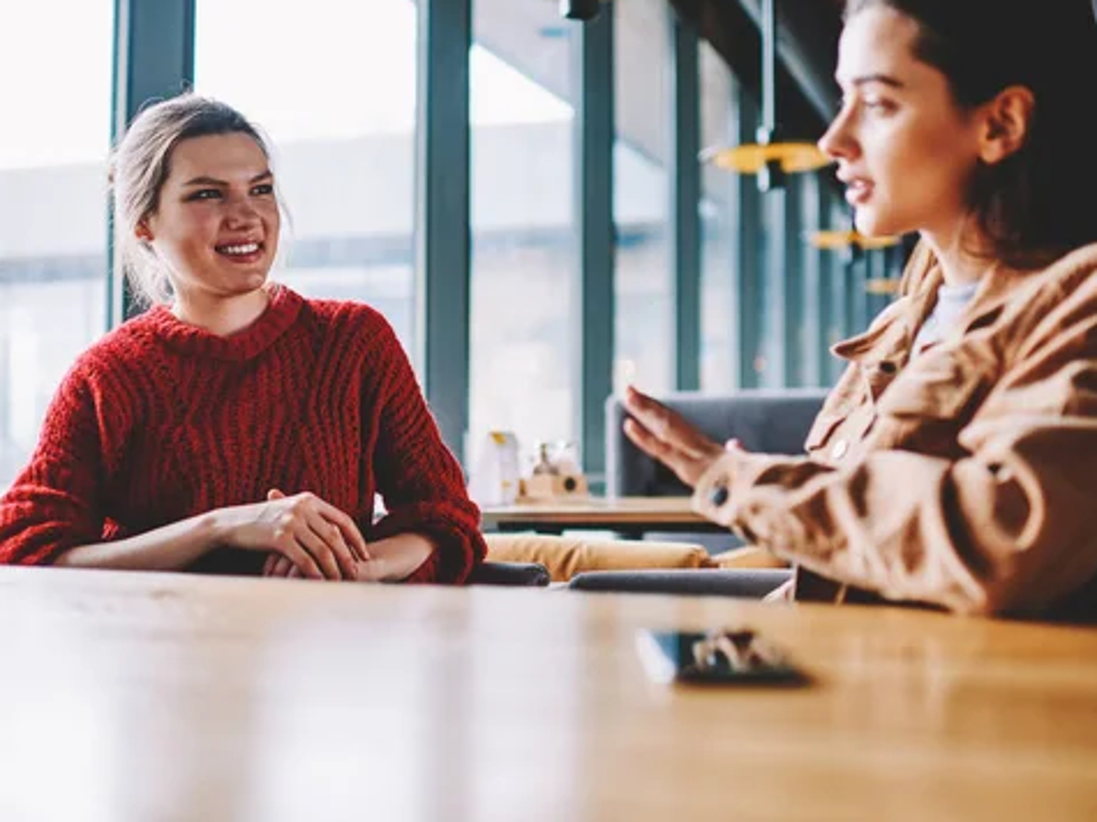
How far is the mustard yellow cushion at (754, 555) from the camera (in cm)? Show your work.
Endpoints: (714, 562), (787, 562)
True span ≈ 16.1 cm
Span in the image = 787 - 714 = 73 px
Focal length ≈ 1260 px
Distance from the camera = focal length · true span / span in the image = 1260 · 16.1 / 73 = 277.9 cm
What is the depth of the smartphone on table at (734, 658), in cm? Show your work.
Endpoints: (644, 668), (804, 671)
True span ≈ 10.6 cm
Span in the image = √((804 - 644)² + (671 - 668)²) = 160 px
Distance from the camera = focal length · true span / span in the image = 1260 · 10.6 / 160 = 83.5 cm
